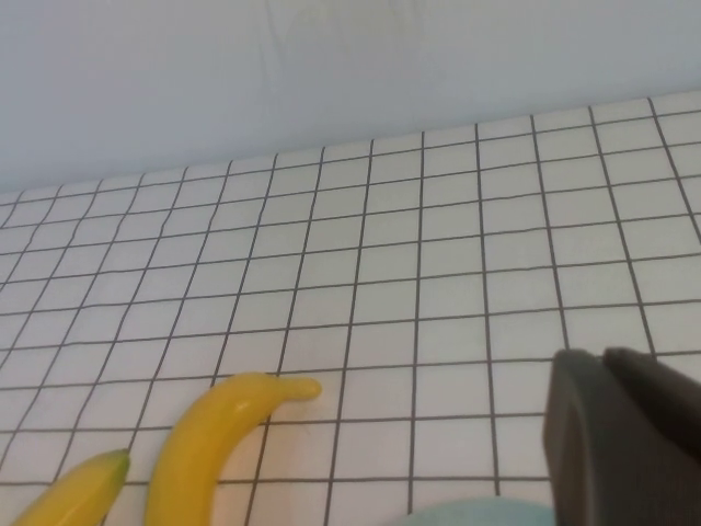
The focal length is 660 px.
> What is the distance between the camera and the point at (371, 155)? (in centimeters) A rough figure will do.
Around 66 centimeters
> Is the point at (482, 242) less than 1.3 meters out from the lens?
Yes
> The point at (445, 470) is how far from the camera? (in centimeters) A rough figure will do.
Around 40 centimeters
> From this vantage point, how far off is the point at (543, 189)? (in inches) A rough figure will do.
Around 22 inches
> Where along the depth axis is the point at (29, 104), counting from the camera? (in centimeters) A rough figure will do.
Around 69 centimeters
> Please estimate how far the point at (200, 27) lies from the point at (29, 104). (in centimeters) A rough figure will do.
Around 21 centimeters
